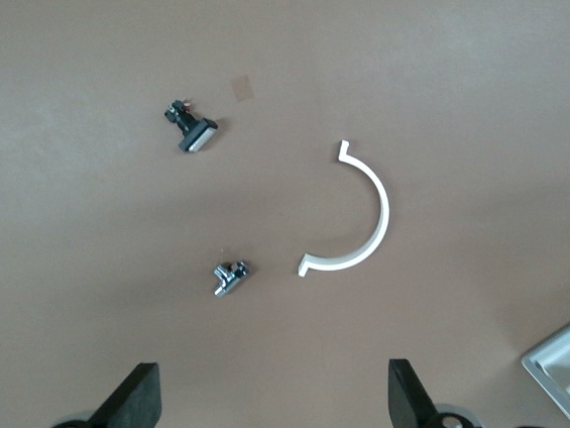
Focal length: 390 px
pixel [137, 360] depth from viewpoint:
0.615 meters
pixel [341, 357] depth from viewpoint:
0.587 meters
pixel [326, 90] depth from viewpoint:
0.505 meters
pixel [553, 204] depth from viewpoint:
0.511 meters
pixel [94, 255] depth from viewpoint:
0.582 meters
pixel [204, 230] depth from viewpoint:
0.560 meters
